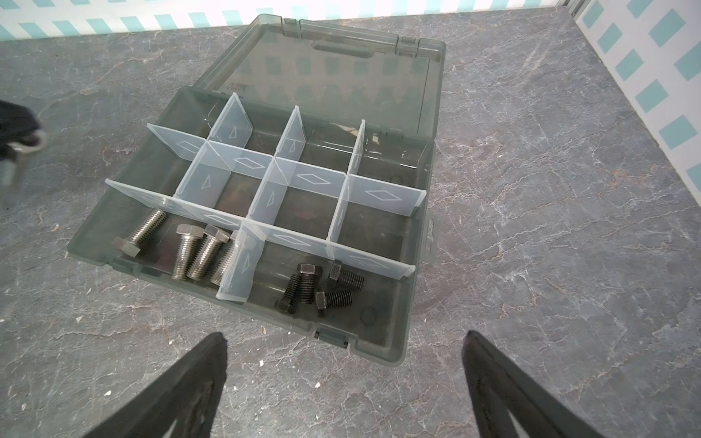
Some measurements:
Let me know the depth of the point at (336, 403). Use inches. Approximately 8.1 in
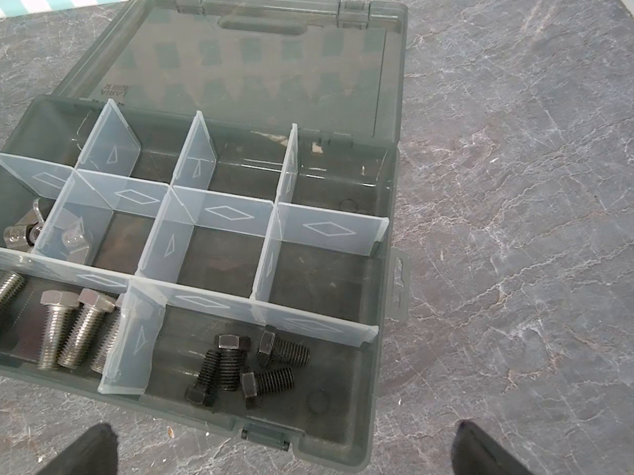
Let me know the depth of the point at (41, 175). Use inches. Approximately 9.7 in
